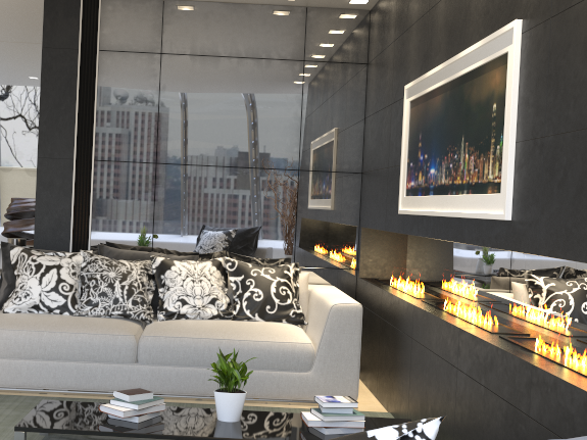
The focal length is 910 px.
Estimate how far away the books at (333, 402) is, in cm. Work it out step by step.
Endpoints: (315, 401), (357, 402)
Real span ≈ 20.9 cm
Span in the image = √((357 − 315)² + (402 − 401)²) = 42 px
Depth = focal length × real span / span in the image = 910 × 20.9 / 42 = 452.8 cm
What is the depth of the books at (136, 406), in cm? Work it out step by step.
Endpoints: (100, 407), (165, 407)
Real span ≈ 32.9 cm
Span in the image = 165 − 100 = 65 px
Depth = focal length × real span / span in the image = 910 × 32.9 / 65 = 460.6 cm
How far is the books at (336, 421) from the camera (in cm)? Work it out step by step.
Endpoints: (302, 419), (364, 428)
Real span ≈ 31.4 cm
Span in the image = √((364 − 302)² + (428 − 419)²) = 63 px
Depth = focal length × real span / span in the image = 910 × 31.4 / 63 = 453.6 cm
